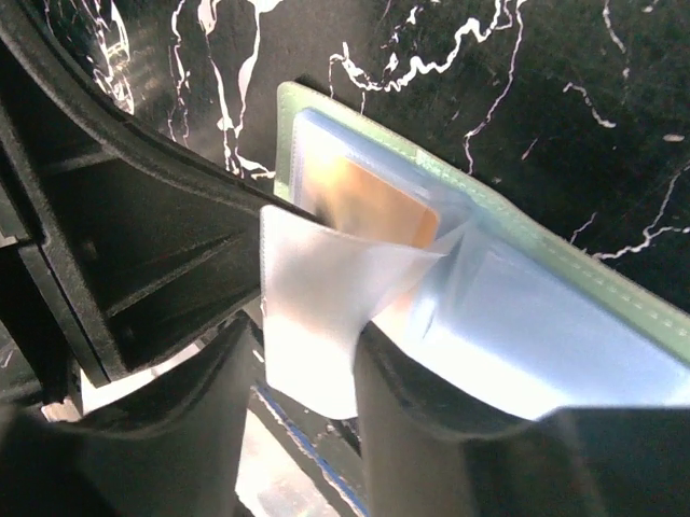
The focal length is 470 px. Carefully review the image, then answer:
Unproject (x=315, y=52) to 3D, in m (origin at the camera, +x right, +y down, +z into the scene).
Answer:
(-0.010, -0.066, 0.149)

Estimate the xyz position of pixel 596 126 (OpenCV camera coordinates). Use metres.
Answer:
(0.054, -0.028, 0.104)

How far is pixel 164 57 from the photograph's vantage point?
21.5 centimetres

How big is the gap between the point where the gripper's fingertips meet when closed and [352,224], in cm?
3.7

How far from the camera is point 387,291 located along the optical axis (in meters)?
0.126

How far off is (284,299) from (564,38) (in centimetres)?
8.9

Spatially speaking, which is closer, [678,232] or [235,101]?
[678,232]

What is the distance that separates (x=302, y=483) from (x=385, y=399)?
387 millimetres

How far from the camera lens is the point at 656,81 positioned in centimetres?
9.3

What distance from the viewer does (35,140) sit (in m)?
0.093

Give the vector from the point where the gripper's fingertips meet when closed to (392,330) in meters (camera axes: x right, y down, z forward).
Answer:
(0.030, 0.003, 0.007)

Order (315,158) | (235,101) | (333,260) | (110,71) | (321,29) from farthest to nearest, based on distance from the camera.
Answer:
1. (110,71)
2. (235,101)
3. (315,158)
4. (321,29)
5. (333,260)

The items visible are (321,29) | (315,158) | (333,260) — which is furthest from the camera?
(315,158)

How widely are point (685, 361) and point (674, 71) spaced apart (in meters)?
0.064

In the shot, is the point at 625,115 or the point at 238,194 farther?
the point at 238,194

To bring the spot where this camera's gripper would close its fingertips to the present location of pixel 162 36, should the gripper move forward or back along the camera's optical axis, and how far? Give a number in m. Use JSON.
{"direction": "forward", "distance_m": 0.059}

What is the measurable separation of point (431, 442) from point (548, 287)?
8.4 centimetres

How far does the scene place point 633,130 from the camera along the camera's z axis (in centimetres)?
10.0

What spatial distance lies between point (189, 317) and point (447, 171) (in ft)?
0.290

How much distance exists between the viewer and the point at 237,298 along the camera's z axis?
148 millimetres

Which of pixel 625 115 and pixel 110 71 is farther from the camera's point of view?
pixel 110 71

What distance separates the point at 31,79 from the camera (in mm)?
89

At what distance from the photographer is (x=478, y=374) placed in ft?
0.510

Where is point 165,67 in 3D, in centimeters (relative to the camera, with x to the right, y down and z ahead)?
(-8.7, -9.3, 22.0)

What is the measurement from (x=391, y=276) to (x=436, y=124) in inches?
1.75

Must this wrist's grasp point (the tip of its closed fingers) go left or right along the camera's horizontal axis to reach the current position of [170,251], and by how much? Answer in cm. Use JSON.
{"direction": "left", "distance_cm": 3.6}

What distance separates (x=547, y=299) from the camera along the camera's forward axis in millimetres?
127
